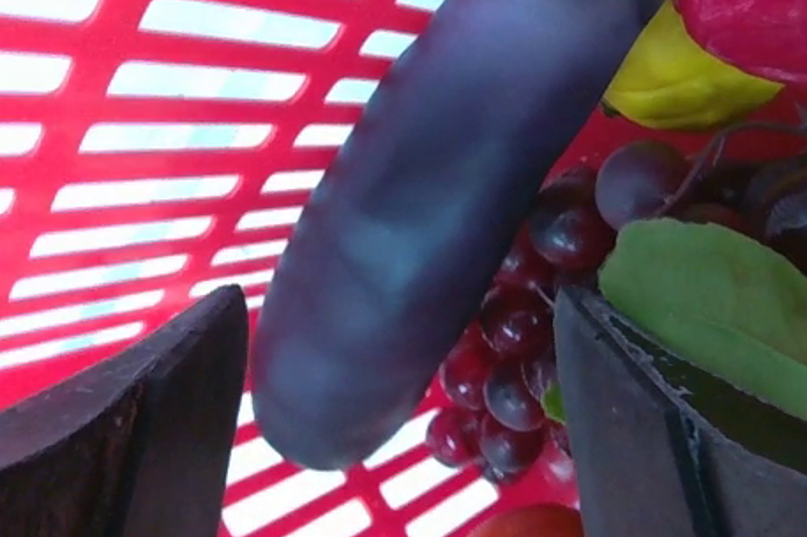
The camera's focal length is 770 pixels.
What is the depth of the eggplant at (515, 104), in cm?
15.1
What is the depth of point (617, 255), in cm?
12.1
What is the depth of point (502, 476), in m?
0.23
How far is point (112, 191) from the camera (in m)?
0.15
